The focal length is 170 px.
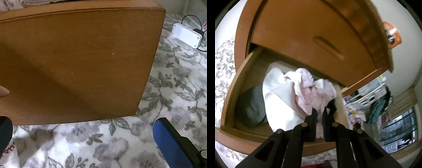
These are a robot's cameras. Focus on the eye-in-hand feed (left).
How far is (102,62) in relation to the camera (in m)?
0.142

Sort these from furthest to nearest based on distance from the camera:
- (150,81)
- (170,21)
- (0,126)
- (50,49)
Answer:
(170,21), (150,81), (50,49), (0,126)

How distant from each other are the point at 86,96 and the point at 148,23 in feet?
0.310

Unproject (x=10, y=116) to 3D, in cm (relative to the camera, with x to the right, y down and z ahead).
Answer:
(-11.1, 4.2, 18.0)

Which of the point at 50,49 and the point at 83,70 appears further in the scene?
the point at 83,70

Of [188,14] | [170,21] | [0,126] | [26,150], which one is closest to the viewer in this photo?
[0,126]

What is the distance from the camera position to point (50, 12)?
0.102 metres

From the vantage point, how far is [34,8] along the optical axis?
4.11 inches

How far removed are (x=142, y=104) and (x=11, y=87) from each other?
299 millimetres

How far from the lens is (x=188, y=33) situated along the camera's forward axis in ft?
1.731

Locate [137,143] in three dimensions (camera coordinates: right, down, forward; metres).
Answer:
(0.069, 0.118, 0.318)

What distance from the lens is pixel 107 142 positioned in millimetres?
319

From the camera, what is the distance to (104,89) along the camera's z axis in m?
0.170

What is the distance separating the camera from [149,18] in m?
0.118

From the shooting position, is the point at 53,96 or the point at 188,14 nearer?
the point at 53,96

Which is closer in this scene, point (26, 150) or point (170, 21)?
point (26, 150)

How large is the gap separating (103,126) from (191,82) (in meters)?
0.277

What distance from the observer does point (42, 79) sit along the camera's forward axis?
0.145 m

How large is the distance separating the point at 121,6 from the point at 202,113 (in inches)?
14.63

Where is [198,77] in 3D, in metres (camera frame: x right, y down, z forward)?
(0.283, -0.014, 0.446)

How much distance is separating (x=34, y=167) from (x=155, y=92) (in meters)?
0.318

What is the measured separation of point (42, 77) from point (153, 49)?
0.335 ft

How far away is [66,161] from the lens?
0.941 ft
